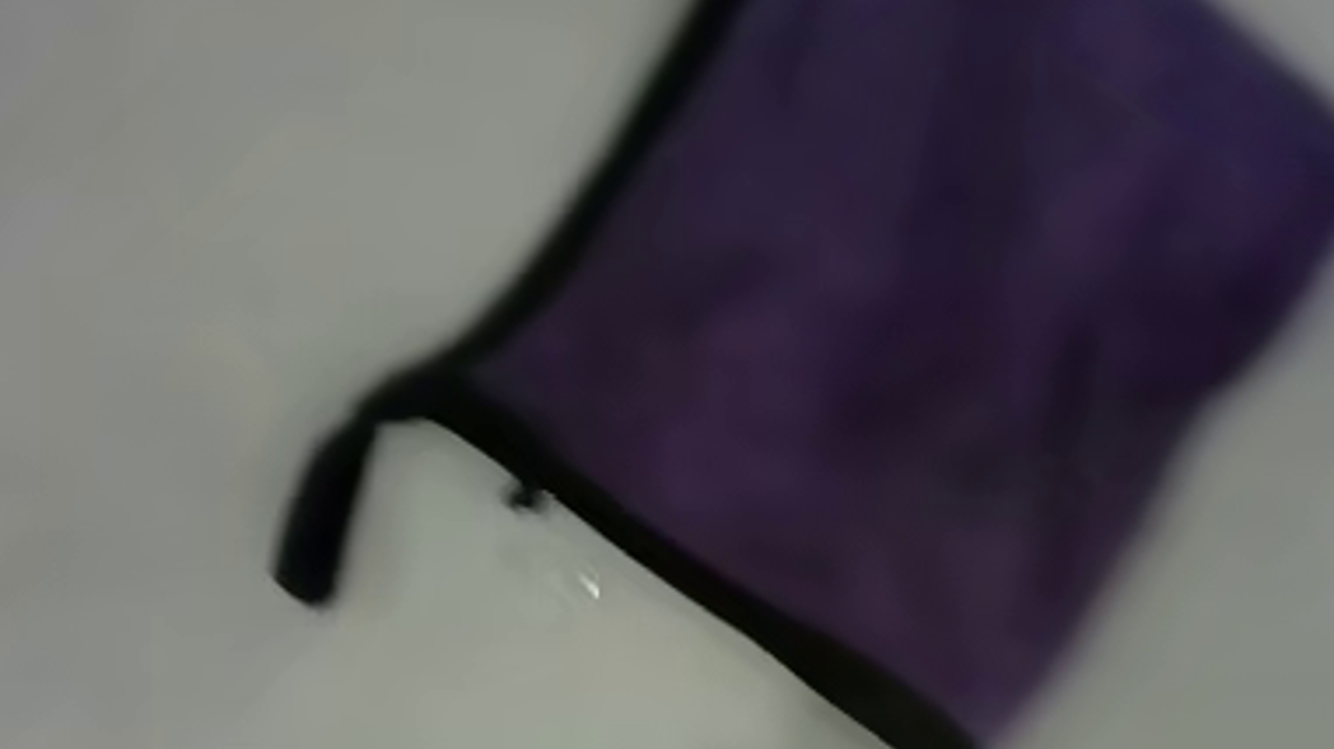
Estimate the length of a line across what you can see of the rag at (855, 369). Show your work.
Actual size ≈ 10.7 cm
Edges: (596, 174), (1116, 566)
Size in the image = √((1116 − 596)² + (566 − 174)²) = 651 px
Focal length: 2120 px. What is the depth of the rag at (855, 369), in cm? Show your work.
Distance = focal length × actual size ÷ size in the image = 2120 × 10.7 ÷ 651 = 34.8 cm
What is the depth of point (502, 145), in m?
0.349
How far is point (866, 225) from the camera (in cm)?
34.7
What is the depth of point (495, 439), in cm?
34.9
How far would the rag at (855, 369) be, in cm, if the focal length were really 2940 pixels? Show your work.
Distance = focal length × actual size ÷ size in the image = 2940 × 10.7 ÷ 651 = 48.3 cm
